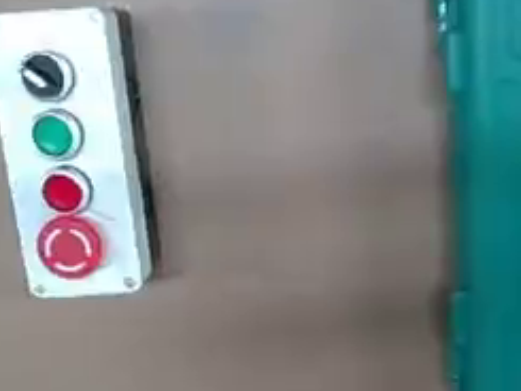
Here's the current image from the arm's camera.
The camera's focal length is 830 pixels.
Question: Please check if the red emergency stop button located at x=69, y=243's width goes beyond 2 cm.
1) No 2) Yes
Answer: 2

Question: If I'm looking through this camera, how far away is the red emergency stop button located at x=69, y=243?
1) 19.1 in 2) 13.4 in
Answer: 1

